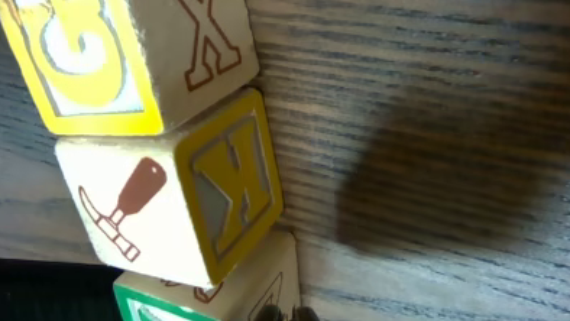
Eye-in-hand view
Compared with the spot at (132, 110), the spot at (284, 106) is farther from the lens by 2.3 centimetres.
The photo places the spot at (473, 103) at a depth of 8.0 centimetres.
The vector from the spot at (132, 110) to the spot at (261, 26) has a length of 3.2 centimetres.
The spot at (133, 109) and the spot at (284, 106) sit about 3.3 centimetres from each other.
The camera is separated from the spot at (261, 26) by 9.1 centimetres.
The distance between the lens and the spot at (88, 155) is 8.5 centimetres.
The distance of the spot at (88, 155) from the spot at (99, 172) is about 0.4 centimetres.
